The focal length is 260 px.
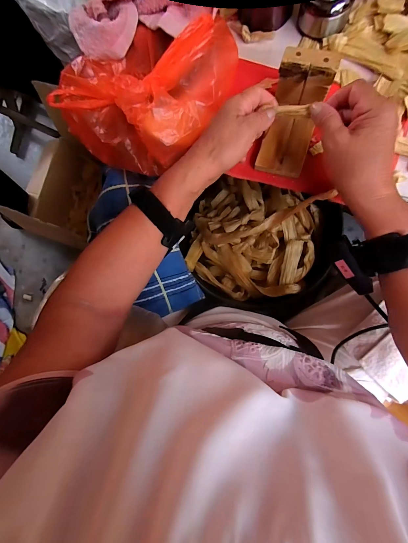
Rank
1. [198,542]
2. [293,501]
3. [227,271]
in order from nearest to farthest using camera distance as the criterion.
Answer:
[198,542] → [293,501] → [227,271]

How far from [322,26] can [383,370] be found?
18.35 inches

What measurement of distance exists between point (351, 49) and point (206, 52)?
0.192 m

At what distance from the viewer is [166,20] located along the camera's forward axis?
337 millimetres

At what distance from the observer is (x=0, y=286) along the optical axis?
91.6cm

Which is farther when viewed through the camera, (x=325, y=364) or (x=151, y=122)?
(x=151, y=122)

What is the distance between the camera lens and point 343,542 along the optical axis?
130 mm

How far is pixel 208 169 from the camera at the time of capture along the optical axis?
10.67 inches

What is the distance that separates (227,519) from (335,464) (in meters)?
0.081

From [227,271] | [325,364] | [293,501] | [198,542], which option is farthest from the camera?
[227,271]

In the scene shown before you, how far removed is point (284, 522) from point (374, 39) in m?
0.501

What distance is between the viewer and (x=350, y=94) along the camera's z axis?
0.248 metres

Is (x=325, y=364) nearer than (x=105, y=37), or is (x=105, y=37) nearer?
(x=325, y=364)

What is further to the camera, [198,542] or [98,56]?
[98,56]

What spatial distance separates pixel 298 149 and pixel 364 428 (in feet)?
1.003

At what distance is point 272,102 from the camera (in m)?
0.295

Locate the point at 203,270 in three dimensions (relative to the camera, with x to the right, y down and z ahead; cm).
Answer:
(0.0, -0.2, 51.5)

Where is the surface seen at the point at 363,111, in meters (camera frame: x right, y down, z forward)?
(0.150, -0.150, 0.239)

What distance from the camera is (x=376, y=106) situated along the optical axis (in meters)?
0.233

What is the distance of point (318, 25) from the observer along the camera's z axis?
332mm

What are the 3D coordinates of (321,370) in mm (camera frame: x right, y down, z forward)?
(118, 100, 256)

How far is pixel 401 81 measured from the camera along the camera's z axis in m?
0.314

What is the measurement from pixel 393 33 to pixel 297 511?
49.5 cm
